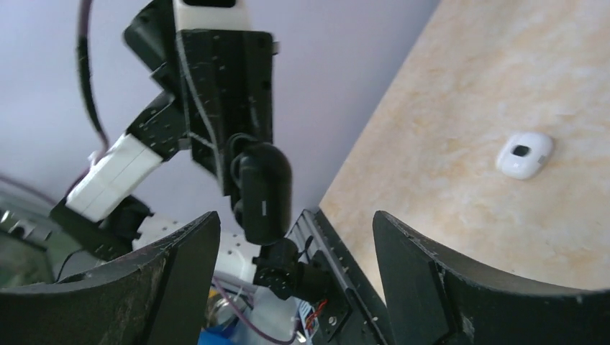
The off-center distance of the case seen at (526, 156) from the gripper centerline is 9.2 inches to the right.
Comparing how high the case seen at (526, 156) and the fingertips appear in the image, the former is higher.
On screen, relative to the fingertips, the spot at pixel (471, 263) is lower.
